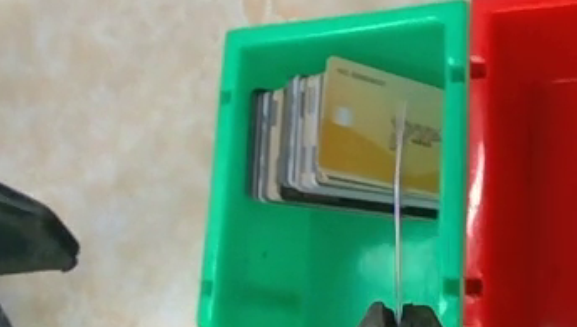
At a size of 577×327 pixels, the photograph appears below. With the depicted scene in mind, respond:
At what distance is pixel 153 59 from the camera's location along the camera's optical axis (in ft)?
1.602

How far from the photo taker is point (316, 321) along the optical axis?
14.95 inches

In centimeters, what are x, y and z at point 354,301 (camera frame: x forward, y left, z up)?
(37.2, -3.5, -7.1)

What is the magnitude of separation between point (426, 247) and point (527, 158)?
0.067 m

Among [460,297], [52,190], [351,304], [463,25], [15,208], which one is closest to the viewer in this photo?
[15,208]

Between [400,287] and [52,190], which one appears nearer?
[400,287]

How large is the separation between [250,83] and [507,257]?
146 mm

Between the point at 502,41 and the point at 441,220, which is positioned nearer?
the point at 441,220

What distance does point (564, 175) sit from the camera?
13.28 inches

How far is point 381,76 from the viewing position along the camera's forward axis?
343 millimetres

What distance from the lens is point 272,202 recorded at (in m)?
0.344

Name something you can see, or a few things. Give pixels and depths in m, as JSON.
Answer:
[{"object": "credit card", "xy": [400, 230], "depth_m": 0.369}, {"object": "green bin", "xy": [289, 295], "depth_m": 0.375}]

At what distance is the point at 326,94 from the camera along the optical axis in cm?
33.2

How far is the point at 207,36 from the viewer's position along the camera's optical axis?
472 millimetres

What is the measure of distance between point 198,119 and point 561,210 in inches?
8.90

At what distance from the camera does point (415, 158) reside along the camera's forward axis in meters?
0.342

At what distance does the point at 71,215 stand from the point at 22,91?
0.343ft

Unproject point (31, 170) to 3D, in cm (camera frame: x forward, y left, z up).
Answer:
(51.4, 16.5, -0.6)
